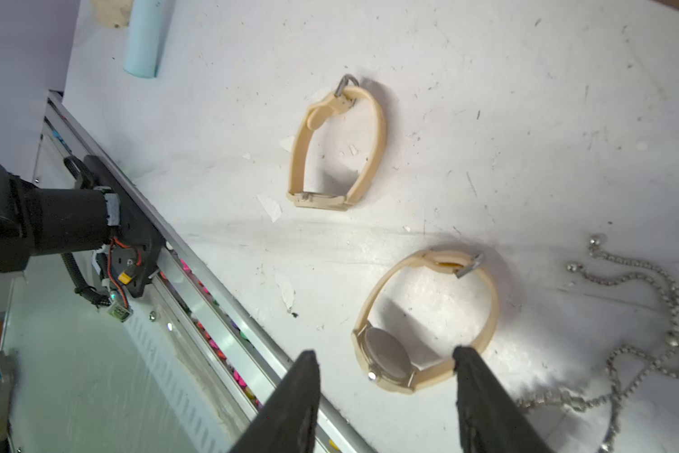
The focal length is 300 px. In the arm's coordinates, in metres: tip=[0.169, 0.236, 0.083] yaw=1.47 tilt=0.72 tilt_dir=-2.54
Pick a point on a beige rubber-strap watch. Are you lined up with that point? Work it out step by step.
Beige rubber-strap watch: pixel (337, 103)
Spot straight below the gripper: (453, 306)
Error right in the picture ≈ -0.065 m
Error up in the picture ≈ 0.105 m
Picture right, in the arm's axes = (cos(yaw), sin(yaw)) = (cos(1.47), sin(1.47)) = (0.101, 0.995)
Picture up, in the arm's axes = (-sin(yaw), cos(yaw)) = (-0.995, 0.101)
Move = error right × picture right + error up × picture up = -0.065 × (0.101, 0.995) + 0.105 × (-0.995, 0.101) = (-0.111, -0.054) m
New position = tip + move = (0.169, 0.236) + (-0.111, -0.054) = (0.058, 0.182) m
Distance to move = √((-0.111)² + (-0.054)²) = 0.123 m
Lined up (within 0.02 m)? 0.123 ≥ 0.02, so no
